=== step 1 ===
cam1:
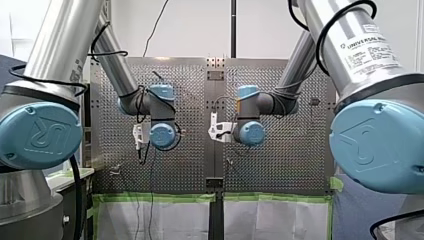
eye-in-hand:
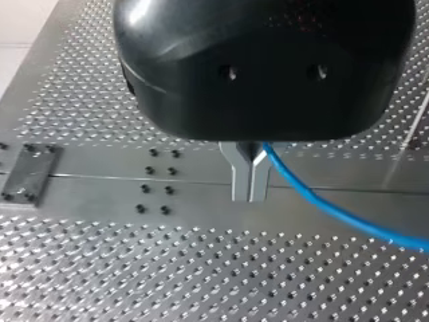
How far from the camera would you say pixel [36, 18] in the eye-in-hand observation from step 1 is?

Pixel [36, 18] in the eye-in-hand observation from step 1 appears at a camera distance of 180.6 centimetres.

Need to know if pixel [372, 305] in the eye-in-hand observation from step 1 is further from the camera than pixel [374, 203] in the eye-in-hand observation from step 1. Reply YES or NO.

NO.

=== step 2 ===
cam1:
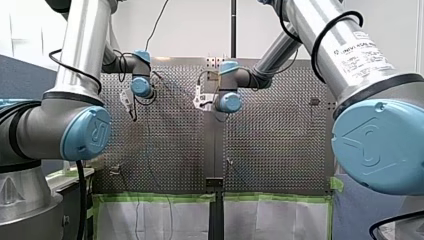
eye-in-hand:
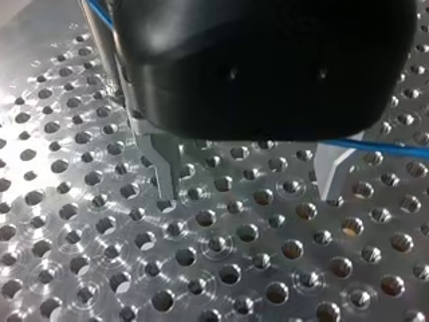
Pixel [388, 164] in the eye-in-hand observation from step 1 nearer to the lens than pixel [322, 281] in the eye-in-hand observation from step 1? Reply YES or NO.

NO.

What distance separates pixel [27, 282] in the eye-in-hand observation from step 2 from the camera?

The depth of pixel [27, 282] in the eye-in-hand observation from step 2 is 17.0 centimetres.

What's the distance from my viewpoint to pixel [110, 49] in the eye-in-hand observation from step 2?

Pixel [110, 49] in the eye-in-hand observation from step 2 appears at a camera distance of 20.9 centimetres.

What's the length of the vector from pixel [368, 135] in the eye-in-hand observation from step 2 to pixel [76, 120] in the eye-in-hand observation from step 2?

The vector from pixel [368, 135] in the eye-in-hand observation from step 2 to pixel [76, 120] in the eye-in-hand observation from step 2 has a length of 15.4 centimetres.

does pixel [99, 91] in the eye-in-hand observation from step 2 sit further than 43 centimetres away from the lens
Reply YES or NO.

NO.

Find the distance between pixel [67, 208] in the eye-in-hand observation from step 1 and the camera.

Along the camera's viewing axis, pixel [67, 208] in the eye-in-hand observation from step 1 is 50.1 centimetres out.

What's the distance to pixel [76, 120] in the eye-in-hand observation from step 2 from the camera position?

The distance from the camera to pixel [76, 120] in the eye-in-hand observation from step 2 is 22.7 centimetres.

